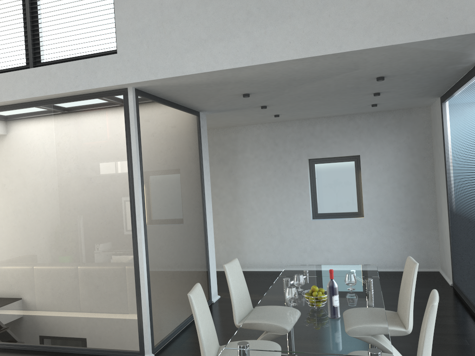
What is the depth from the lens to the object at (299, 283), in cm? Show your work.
Edges: (299, 273), (299, 291)
Real size parallel to the image plane ≈ 15.2 cm
Size in pixels = 291 - 273 = 18 px
Focal length ≈ 410 px
Depth = focal length × real size / size in pixels = 410 × 15.2 / 18 = 346.2 cm
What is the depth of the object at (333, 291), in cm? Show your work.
Edges: (330, 269), (334, 318)
Real size parallel to the image plane ≈ 33.9 cm
Size in pixels = √((334 - 330)² + (318 - 269)²) = 49 px
Depth = focal length × real size / size in pixels = 410 × 33.9 / 49 = 283.7 cm
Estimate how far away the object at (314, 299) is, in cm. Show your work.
Edges: (304, 296), (327, 296)
Real size parallel to the image plane ≈ 16.7 cm
Size in pixels = 327 - 304 = 23 px
Depth = focal length × real size / size in pixels = 410 × 16.7 / 23 = 297.7 cm
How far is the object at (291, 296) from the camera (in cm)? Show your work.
Edges: (291, 285), (291, 306)
Real size parallel to the image plane ≈ 16.1 cm
Size in pixels = 306 - 285 = 21 px
Depth = focal length × real size / size in pixels = 410 × 16.1 / 21 = 314.3 cm
